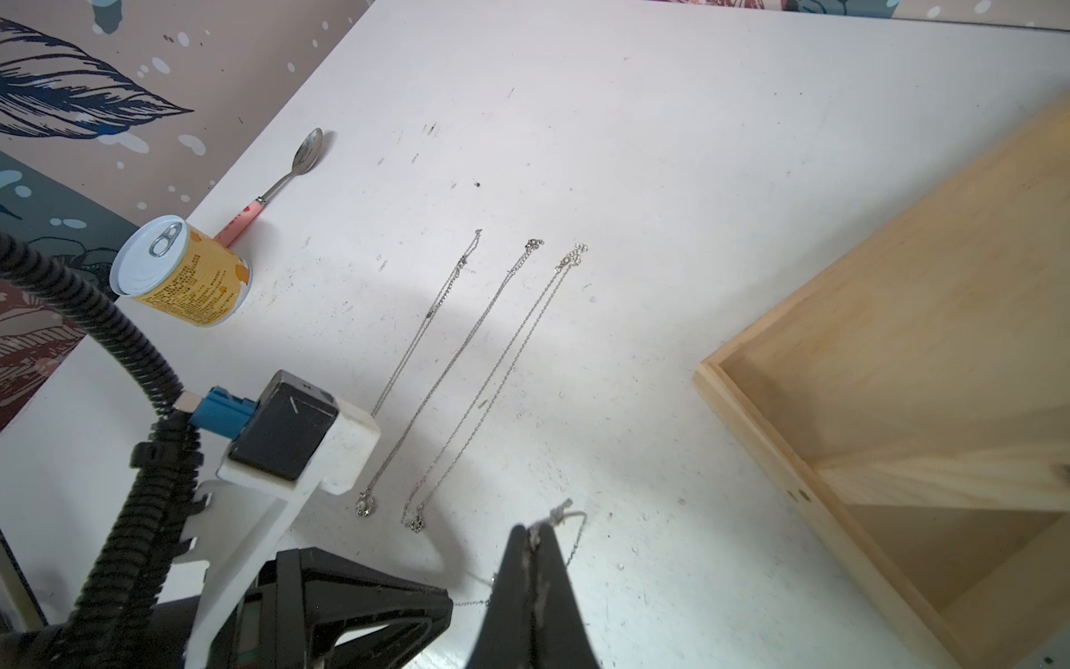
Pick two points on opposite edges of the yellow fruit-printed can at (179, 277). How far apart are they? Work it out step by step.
Actual span ≈ 7.0 cm
Edge pixels: (166, 312), (198, 231)
Span in pixels = sqrt((198 - 166)^2 + (312 - 231)^2) = 87 px
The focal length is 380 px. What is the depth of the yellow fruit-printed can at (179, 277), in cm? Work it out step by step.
Distance = focal length * actual span / span in pixels = 380 * 7.0 / 87 = 30.6 cm
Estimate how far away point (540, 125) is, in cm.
35.8
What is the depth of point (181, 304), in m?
0.323
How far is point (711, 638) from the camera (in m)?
0.192
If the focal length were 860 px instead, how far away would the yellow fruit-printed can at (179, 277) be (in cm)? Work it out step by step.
Distance = focal length * actual span / span in pixels = 860 * 7.0 / 87 = 69.2 cm
